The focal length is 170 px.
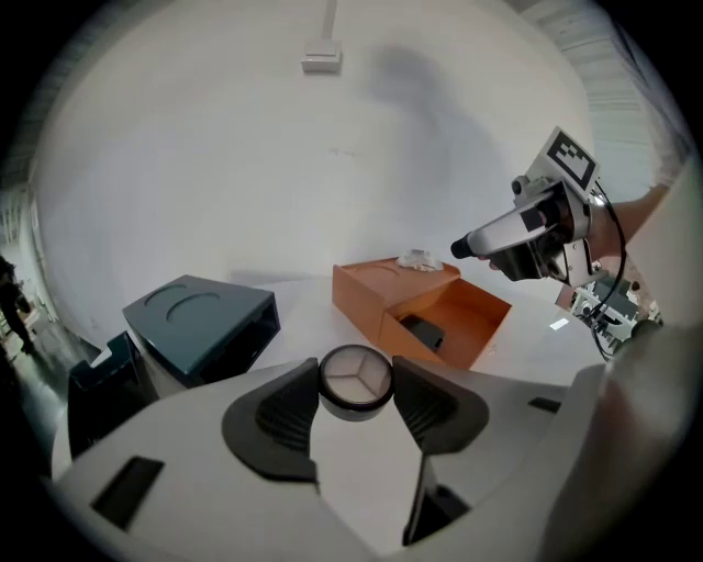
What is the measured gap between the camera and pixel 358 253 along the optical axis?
17.26 inches

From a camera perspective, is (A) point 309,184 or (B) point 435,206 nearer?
(A) point 309,184

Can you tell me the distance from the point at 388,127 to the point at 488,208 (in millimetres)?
397

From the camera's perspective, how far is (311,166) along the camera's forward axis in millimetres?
338

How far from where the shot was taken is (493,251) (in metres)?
0.12

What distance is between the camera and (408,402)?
0.07 metres

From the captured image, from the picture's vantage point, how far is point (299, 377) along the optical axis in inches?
2.72

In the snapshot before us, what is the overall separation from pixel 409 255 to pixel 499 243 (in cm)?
22.5

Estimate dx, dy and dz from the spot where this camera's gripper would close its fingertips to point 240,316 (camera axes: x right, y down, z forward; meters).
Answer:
(-0.140, -0.010, 0.059)

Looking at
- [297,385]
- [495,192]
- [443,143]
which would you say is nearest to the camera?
[297,385]

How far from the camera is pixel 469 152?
1.160ft

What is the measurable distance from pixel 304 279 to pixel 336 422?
36.3cm

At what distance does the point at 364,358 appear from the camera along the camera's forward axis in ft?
0.32

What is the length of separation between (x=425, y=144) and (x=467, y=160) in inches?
5.73

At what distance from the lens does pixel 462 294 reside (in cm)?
32.4

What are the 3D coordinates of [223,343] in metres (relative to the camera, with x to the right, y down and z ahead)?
(-0.131, 0.065, 0.137)

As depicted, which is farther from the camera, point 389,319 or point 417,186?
point 417,186

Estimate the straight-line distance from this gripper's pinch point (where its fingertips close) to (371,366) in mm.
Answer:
16

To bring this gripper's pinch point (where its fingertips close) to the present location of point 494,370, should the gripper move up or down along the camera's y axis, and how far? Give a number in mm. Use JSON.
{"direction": "down", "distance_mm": 81}

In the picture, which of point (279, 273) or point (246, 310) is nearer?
point (246, 310)

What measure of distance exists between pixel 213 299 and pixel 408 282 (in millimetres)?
308

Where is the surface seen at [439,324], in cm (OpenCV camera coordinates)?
(15.5, 8.1, 27.2)

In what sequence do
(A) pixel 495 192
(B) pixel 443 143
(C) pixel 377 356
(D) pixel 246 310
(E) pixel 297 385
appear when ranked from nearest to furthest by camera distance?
1. (E) pixel 297 385
2. (C) pixel 377 356
3. (D) pixel 246 310
4. (B) pixel 443 143
5. (A) pixel 495 192

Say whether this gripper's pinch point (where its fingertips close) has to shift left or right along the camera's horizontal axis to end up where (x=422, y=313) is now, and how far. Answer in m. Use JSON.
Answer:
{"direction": "right", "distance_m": 0.124}

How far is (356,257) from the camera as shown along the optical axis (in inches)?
17.41

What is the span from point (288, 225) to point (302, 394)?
1.291ft

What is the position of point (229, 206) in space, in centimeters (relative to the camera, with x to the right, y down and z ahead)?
(-31.6, -18.4, 34.4)
